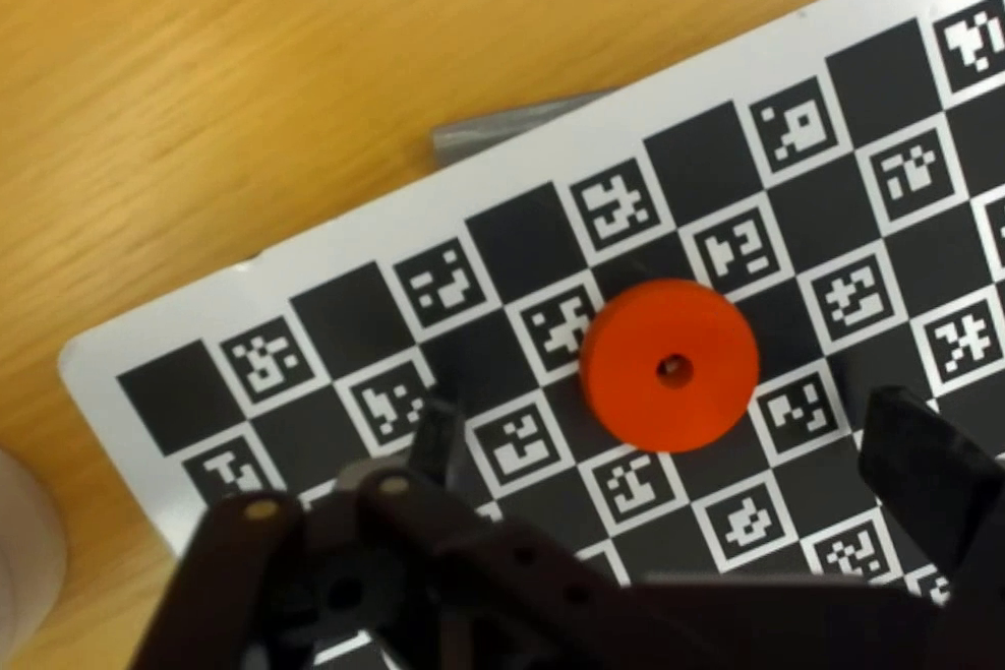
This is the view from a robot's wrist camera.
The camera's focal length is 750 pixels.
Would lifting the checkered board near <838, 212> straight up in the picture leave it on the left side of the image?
no

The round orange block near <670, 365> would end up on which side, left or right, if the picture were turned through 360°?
right

